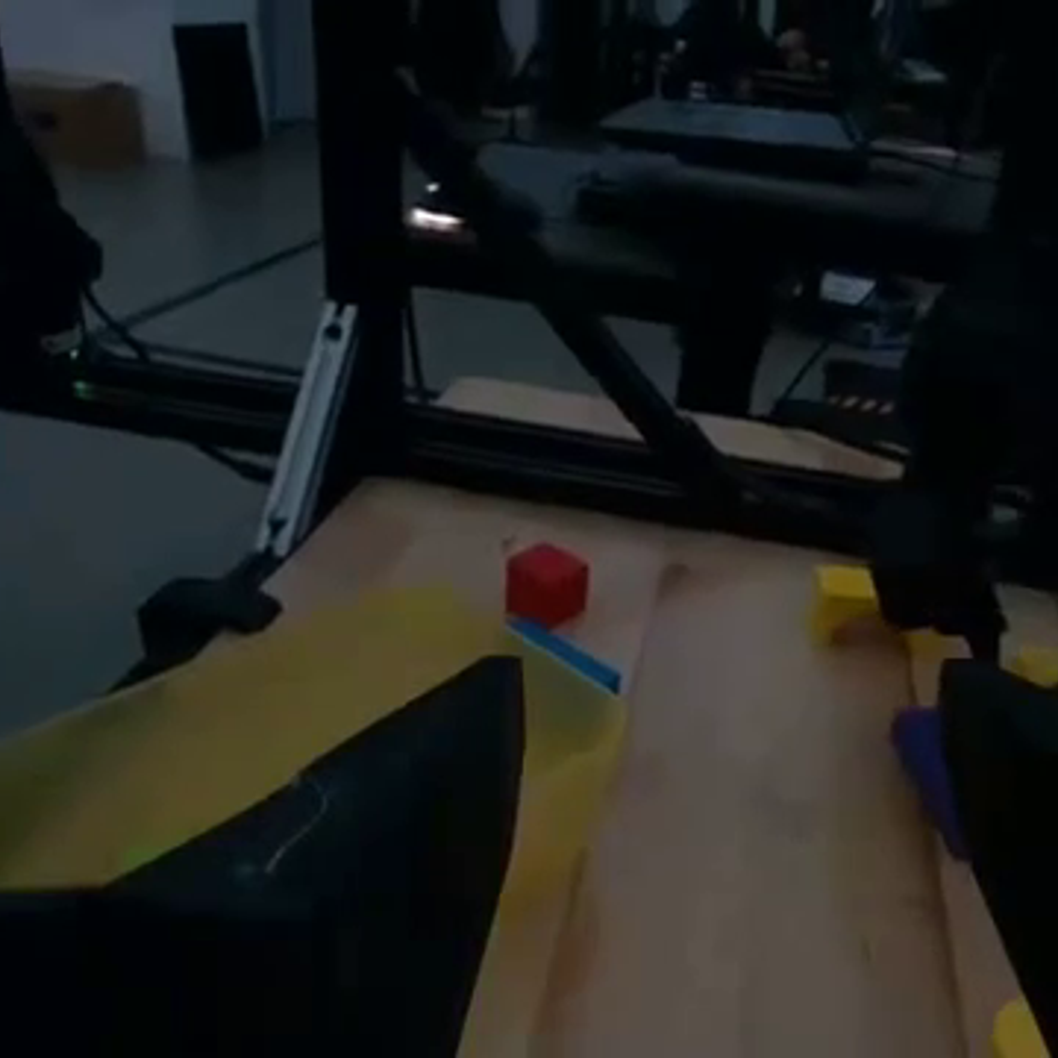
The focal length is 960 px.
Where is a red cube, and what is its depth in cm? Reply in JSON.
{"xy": [545, 574], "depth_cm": 47.4}
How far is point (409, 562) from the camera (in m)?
0.522
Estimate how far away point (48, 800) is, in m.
0.296
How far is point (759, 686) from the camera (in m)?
0.461
